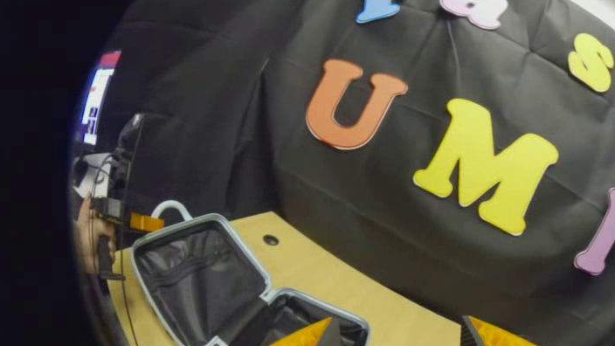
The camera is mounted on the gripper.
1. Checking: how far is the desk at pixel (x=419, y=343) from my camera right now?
I'd say 54.5 centimeters.
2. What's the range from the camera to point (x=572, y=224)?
Roughly 48.0 centimeters from the viewpoint.
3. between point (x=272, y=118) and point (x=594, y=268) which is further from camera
The more distant is point (x=272, y=118).
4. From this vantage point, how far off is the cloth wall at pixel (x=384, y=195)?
Around 82.0 centimeters.
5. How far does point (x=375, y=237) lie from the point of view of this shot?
83.4 centimeters.
